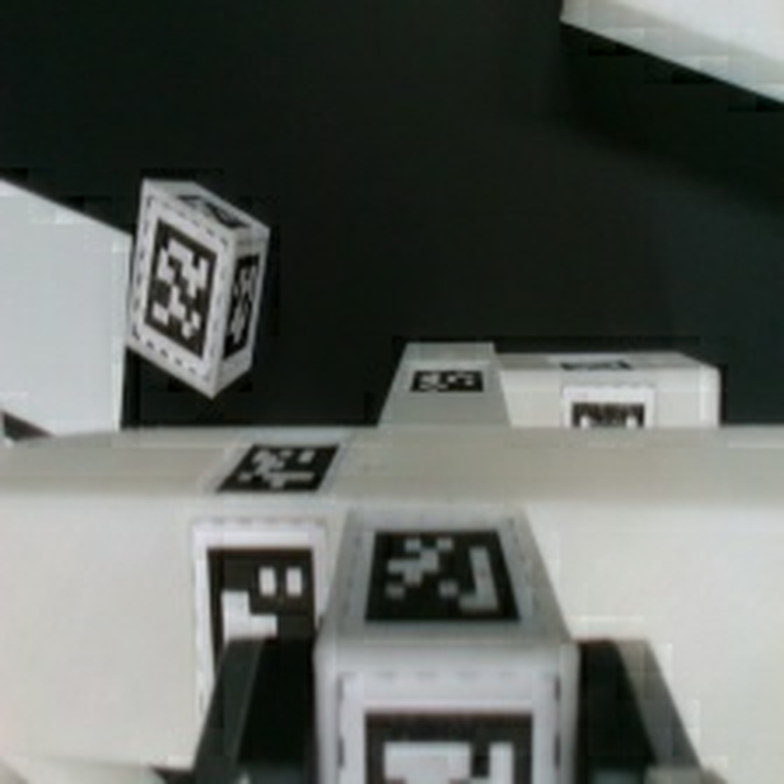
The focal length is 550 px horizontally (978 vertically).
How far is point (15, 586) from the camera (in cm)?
9.9
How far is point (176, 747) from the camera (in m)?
0.098
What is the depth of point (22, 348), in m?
0.216
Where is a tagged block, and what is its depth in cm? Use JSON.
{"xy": [201, 264], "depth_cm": 17.2}
